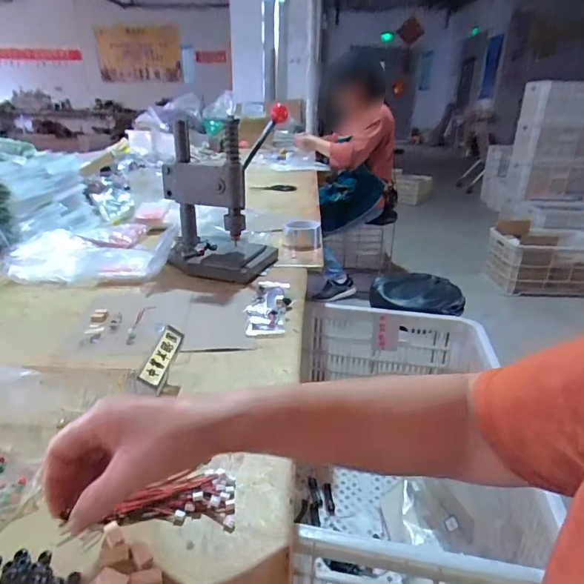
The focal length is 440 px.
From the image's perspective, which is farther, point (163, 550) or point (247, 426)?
point (163, 550)

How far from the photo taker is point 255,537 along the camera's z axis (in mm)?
362

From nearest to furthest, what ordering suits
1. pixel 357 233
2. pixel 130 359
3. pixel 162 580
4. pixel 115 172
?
1. pixel 162 580
2. pixel 130 359
3. pixel 115 172
4. pixel 357 233

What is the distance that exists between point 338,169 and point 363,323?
68.43 inches

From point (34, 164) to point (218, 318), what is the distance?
70.6cm

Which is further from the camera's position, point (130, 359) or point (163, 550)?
point (130, 359)

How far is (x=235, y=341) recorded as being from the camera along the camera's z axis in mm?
661

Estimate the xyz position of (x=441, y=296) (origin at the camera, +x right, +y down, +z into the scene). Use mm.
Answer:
(507, 16, 1499)

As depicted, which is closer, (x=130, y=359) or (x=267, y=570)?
(x=267, y=570)

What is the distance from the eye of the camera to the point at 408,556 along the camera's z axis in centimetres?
44.9

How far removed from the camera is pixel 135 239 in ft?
3.58

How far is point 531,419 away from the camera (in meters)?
0.31

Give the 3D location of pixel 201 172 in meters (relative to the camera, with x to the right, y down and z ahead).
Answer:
(-0.181, -0.239, 0.879)

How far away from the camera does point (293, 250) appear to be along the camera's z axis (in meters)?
1.08

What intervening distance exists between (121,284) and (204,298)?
174 mm

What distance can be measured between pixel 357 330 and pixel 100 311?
574mm

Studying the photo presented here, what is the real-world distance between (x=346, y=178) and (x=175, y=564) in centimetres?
248.5

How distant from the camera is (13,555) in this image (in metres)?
0.34

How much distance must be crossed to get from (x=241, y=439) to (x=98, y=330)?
45.5 centimetres

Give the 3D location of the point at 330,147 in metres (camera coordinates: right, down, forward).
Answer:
(0.218, -0.824, 2.523)

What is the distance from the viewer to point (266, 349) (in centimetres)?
64.5

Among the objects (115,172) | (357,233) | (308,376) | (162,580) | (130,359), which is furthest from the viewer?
(357,233)

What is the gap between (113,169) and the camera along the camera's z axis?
170.2cm
